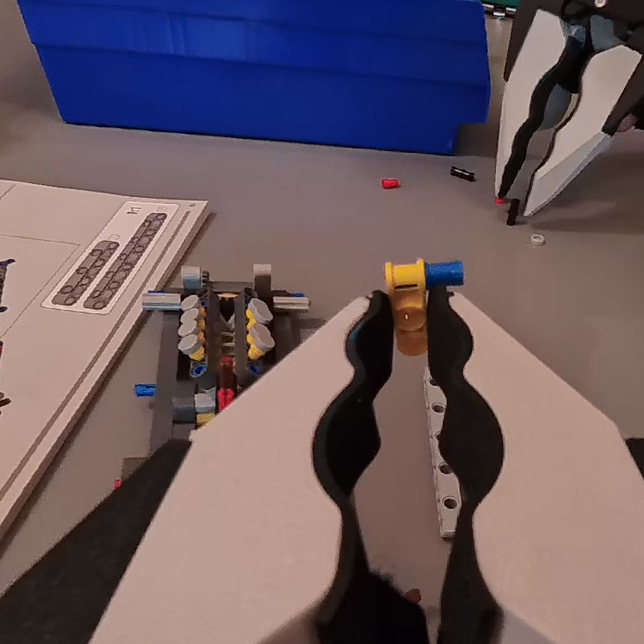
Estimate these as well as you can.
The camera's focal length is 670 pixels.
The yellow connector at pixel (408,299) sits 0.140 m from the camera.
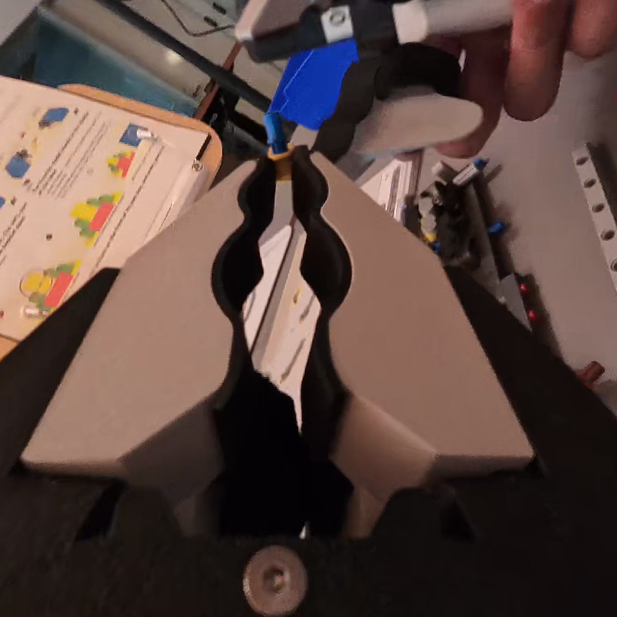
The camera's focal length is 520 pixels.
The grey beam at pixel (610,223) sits 0.209 m from the camera.
